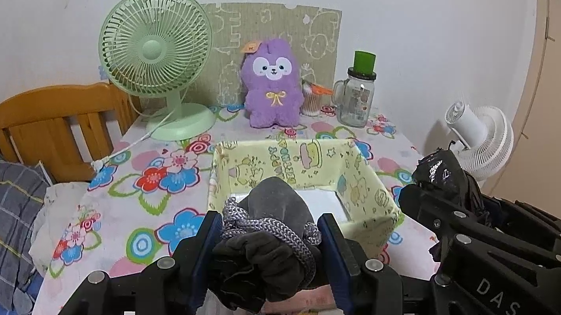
Operator: Which would a lidar pulse from the camera bounce back from later: the green desk fan or the dark grey drawstring pouch?
Robot: the green desk fan
Operator: If a person described the green desk fan as being to the left of the cotton-swab cup here, did they make an error?
Robot: no
Operator: After the cotton-swab cup and the green desk fan trade places, the green desk fan ends up on which side of where it started in the image, left or right?
Robot: right
Operator: If the camera panned right, would the yellow cartoon-print fabric bin at x=367, y=182's distance from the centre of the view grow?
Robot: no
Operator: Suppose someone insists the cotton-swab cup is not farther from the camera than the green desk fan. Are they right or wrong?
Robot: wrong
